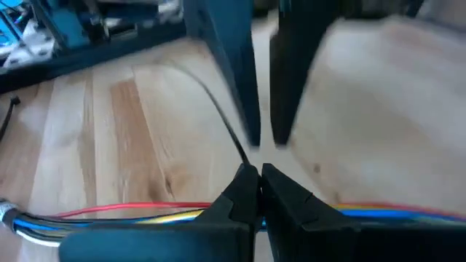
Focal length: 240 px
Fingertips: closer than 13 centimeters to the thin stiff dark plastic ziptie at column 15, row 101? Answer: no
